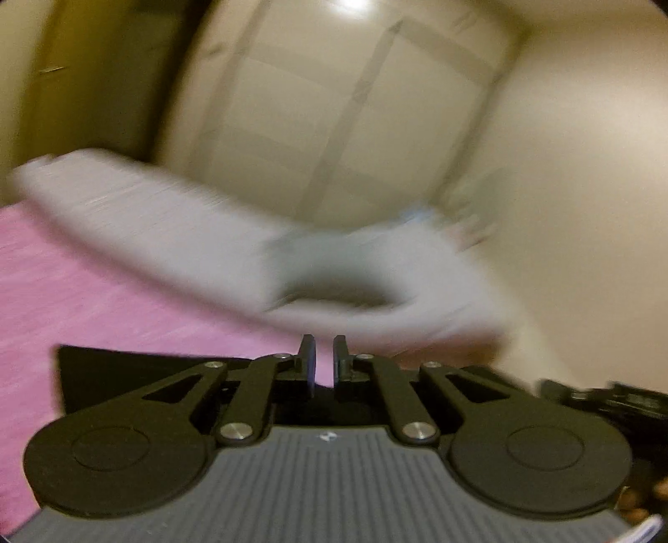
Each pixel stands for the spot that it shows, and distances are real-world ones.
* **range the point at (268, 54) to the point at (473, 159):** 1.7 m
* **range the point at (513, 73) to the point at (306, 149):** 1.8 m
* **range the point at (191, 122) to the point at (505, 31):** 2.6 m
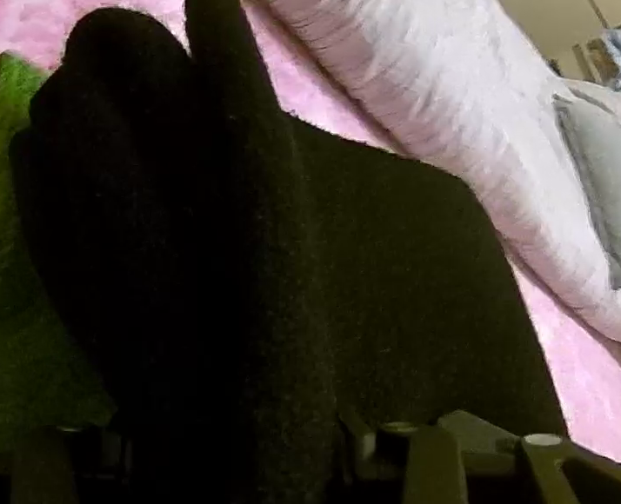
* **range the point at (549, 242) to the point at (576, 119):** 0.5 m
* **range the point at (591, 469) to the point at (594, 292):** 1.1 m
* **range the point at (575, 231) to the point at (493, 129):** 0.3 m
